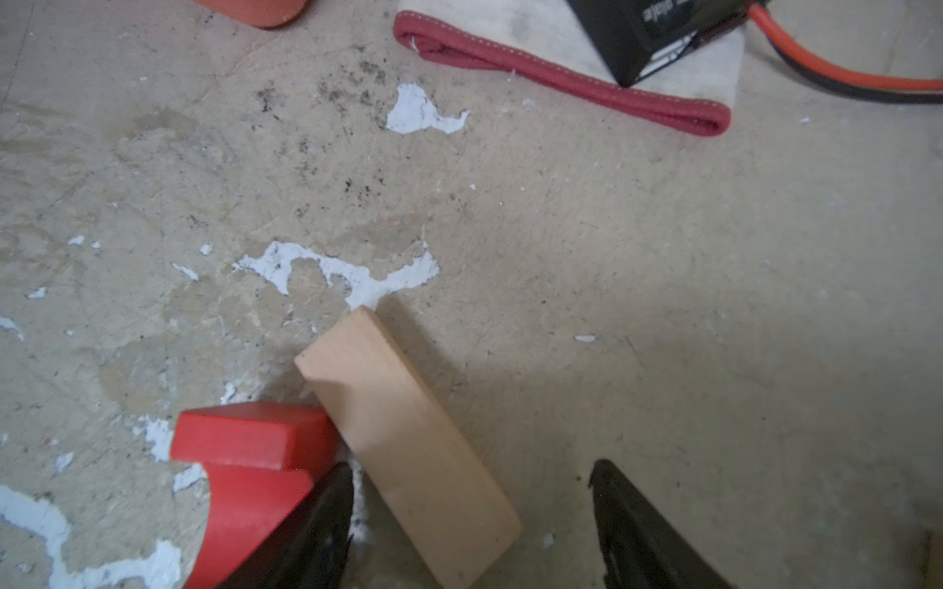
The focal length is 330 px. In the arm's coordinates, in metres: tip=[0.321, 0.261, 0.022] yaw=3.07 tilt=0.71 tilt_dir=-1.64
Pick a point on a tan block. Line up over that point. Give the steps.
Tan block: at (403, 447)
Going straight down, the gripper lands at: (466, 482)
Error right in the picture ≈ -0.018 m
Error up in the picture ≈ 0.009 m
Picture right, in the arm's axes = (cos(yaw), sin(yaw)) = (cos(3.07), sin(3.07)) = (-0.997, 0.072)
Picture up, in the arm's axes = (-sin(yaw), cos(yaw)) = (-0.072, -0.997)
Move = error right × picture right + error up × picture up = -0.018 × (-0.997, 0.072) + 0.009 × (-0.072, -0.997) = (0.017, -0.010) m
New position = tip + move = (0.321, 0.261) + (0.017, -0.010) = (0.338, 0.251) m
Distance to move = √(0.017² + (-0.010)²) = 0.01972 m
Lined up before the move (within 0.02 m)? 0.01972 < 0.02, so yes
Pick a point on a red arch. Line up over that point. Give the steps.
Red arch: at (256, 438)
Going straight down, the gripper lands at: (466, 482)
Error right in the picture ≈ -0.049 m
Error up in the picture ≈ 0.014 m
Picture right, in the arm's axes = (cos(yaw), sin(yaw)) = (cos(3.07), sin(3.07)) = (-0.997, 0.072)
Picture up, in the arm's axes = (-sin(yaw), cos(yaw)) = (-0.072, -0.997)
Move = error right × picture right + error up × picture up = -0.049 × (-0.997, 0.072) + 0.014 × (-0.072, -0.997) = (0.048, -0.017) m
New position = tip + move = (0.321, 0.261) + (0.048, -0.017) = (0.369, 0.244) m
Distance to move = √(0.048² + (-0.017)²) = 0.051 m
Lined up before the move (within 0.02 m)? 0.051 ≥ 0.02, so no
